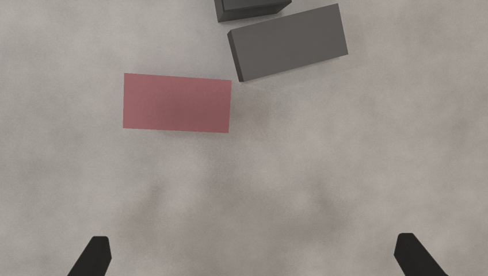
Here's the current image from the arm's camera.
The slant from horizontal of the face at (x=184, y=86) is 0 deg.
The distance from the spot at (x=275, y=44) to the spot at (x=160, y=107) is 8.3 cm.
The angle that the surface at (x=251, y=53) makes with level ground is 0 deg.
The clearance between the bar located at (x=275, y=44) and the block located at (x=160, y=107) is 0.8 cm.
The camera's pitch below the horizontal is 78 deg.
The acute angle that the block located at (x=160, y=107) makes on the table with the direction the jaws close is 4 deg.
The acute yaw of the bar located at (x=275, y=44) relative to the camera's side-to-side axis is 14 deg.
